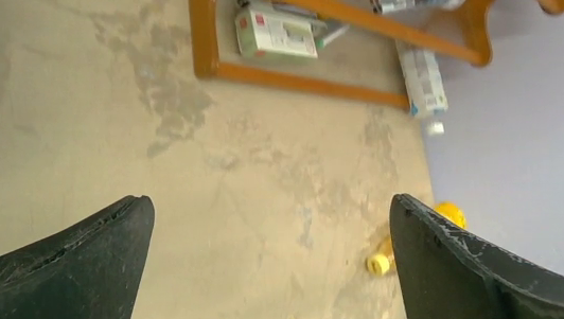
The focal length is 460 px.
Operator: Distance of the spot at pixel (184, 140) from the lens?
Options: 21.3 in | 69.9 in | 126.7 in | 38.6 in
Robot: 21.3 in
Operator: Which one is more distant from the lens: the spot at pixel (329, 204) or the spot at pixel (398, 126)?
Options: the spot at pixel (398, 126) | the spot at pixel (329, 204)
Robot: the spot at pixel (398, 126)
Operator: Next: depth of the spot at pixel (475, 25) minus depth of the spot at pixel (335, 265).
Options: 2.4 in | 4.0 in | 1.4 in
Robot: 4.0 in
